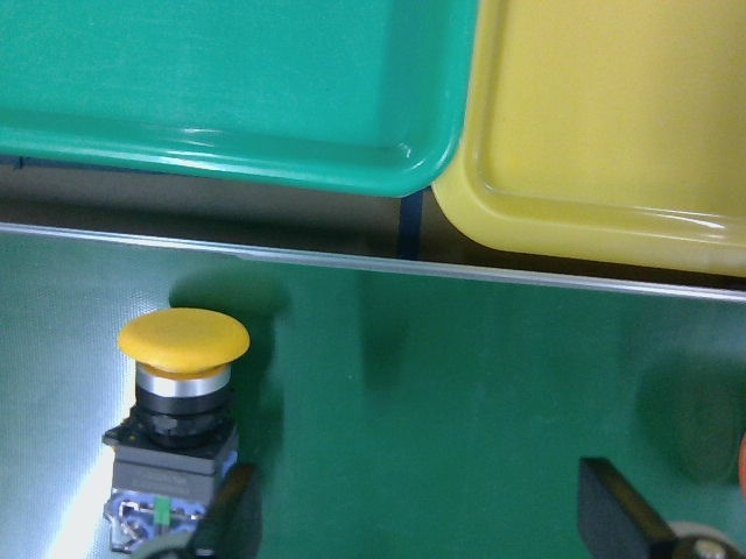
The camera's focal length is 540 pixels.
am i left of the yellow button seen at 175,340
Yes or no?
No

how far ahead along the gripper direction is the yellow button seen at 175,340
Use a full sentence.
To be level with the yellow button seen at 175,340, the gripper must still advance 1.2 centimeters.

